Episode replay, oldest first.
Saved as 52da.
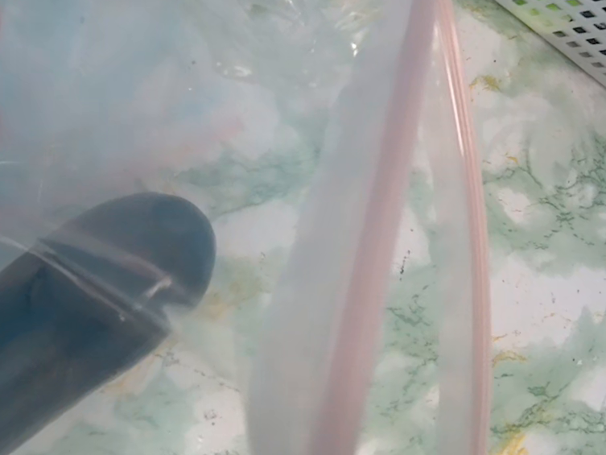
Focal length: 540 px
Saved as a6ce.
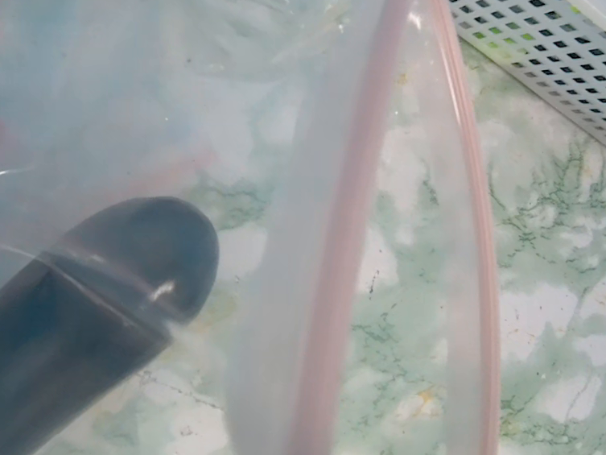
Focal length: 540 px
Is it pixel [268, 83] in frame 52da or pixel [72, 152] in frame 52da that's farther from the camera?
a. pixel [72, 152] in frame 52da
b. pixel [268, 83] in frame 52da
b.
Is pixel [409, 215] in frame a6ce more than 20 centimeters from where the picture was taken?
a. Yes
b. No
a.
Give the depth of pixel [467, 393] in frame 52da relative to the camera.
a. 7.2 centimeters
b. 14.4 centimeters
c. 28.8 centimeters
c.
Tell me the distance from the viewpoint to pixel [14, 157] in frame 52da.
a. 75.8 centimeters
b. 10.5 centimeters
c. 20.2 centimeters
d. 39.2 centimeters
c.
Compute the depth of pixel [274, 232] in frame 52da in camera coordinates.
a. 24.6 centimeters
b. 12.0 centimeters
a.
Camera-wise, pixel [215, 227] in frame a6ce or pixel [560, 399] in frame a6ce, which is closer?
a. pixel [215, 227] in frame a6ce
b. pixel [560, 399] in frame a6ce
a.
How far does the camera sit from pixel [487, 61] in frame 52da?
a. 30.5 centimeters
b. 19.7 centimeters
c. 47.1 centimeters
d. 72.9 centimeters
a.
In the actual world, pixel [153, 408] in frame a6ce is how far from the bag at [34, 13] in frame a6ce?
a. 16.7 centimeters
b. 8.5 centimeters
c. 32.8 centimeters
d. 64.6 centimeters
a.
